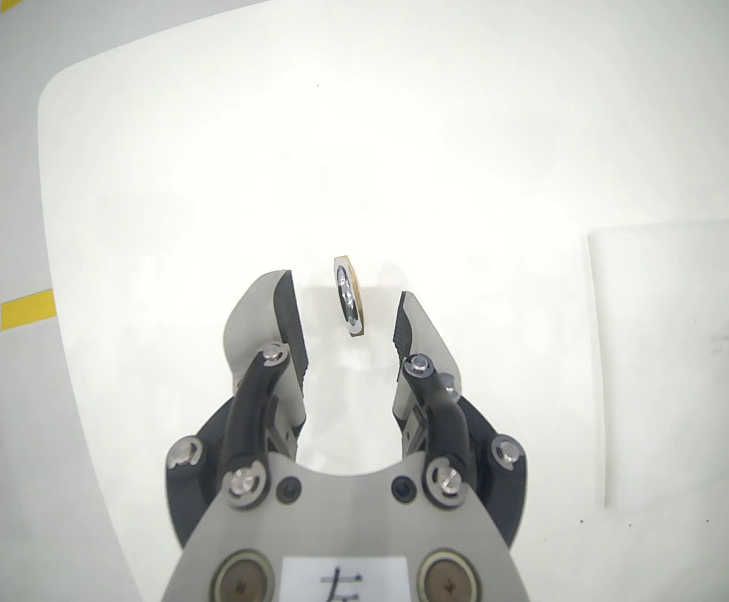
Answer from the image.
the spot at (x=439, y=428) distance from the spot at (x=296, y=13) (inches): 10.4
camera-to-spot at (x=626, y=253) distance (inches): 6.8
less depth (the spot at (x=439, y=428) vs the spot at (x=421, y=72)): spot at (x=439, y=428)
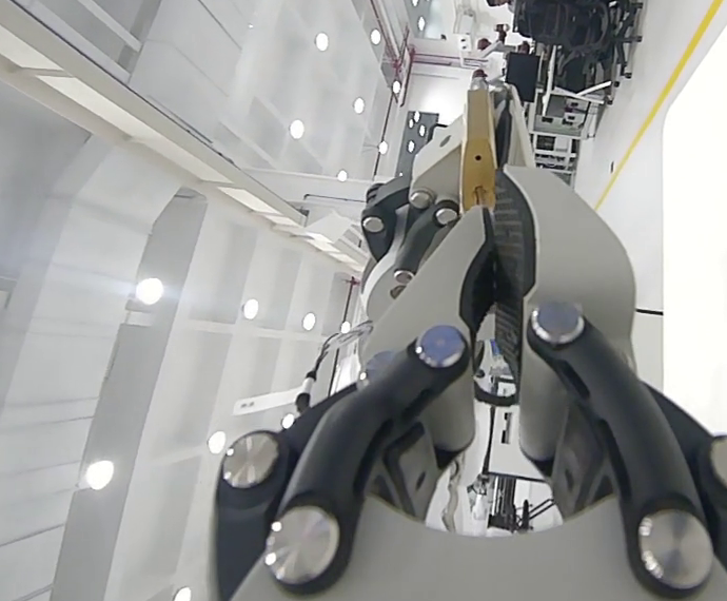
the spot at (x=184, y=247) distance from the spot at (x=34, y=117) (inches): 55.9
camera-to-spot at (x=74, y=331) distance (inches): 139.2
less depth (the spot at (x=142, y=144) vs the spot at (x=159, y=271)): spot at (x=142, y=144)
